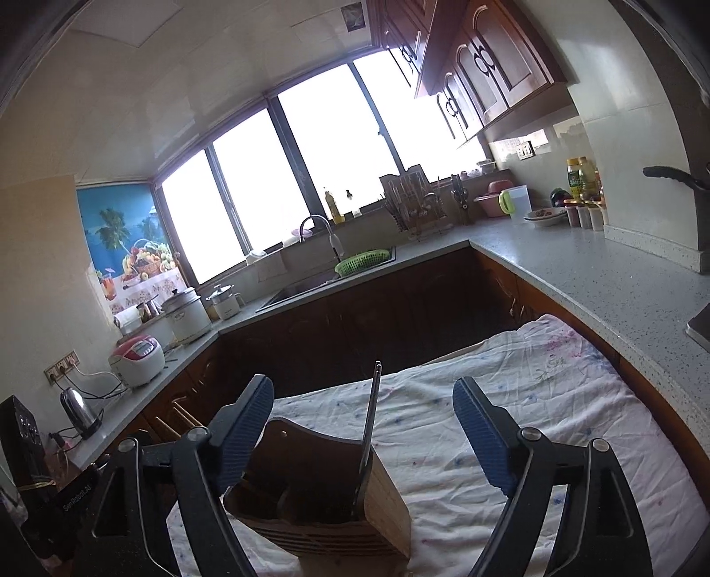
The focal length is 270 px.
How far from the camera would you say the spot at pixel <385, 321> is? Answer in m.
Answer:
It's about 1.286m away.
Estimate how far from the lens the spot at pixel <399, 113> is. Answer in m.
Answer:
1.548m, roughly.
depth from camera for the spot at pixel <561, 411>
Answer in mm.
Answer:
About 267mm.
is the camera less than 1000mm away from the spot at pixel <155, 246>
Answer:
no
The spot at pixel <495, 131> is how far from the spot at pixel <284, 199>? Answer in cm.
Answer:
They're about 149.3cm apart.
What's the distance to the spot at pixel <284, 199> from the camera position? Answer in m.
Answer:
Estimated at 1.862m.
